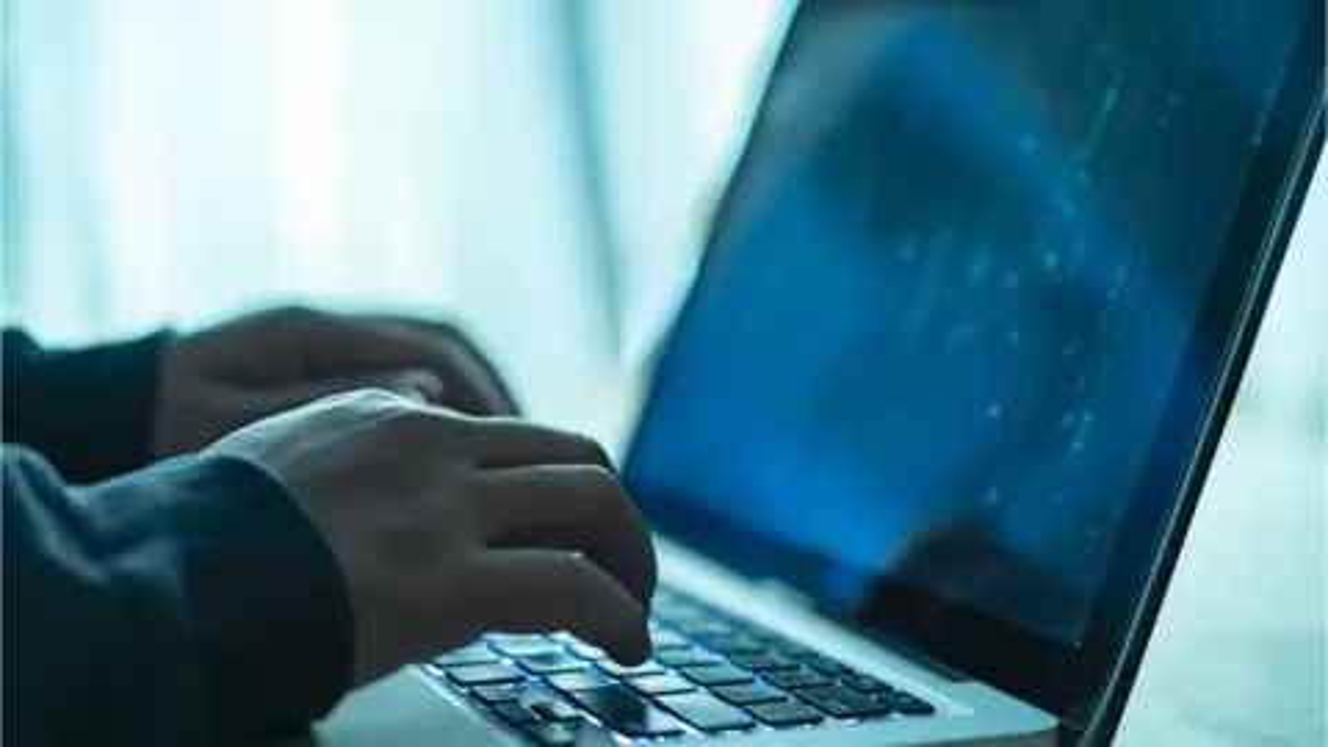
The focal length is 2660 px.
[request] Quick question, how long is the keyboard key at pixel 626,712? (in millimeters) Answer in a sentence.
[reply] Lengthwise, the keyboard key at pixel 626,712 comes in at around 27 mm.
